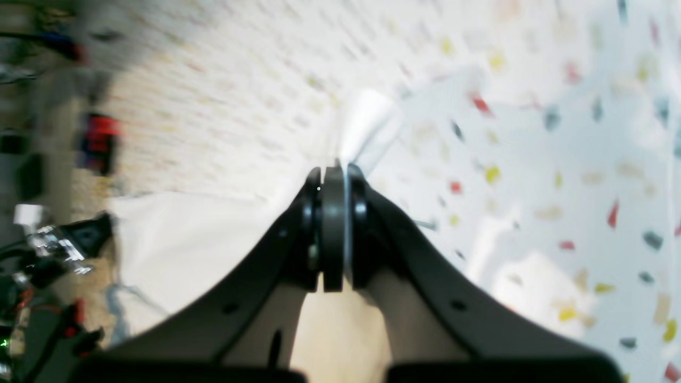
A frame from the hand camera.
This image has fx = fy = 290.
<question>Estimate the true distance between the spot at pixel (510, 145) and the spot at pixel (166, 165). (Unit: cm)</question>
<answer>It's about 44.0 cm.</answer>
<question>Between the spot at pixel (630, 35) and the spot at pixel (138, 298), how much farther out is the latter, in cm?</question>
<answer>29.7 cm, approximately.</answer>
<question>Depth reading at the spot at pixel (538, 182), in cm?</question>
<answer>Roughly 17.6 cm.</answer>
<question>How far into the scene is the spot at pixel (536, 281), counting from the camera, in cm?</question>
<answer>It's about 17.5 cm away.</answer>
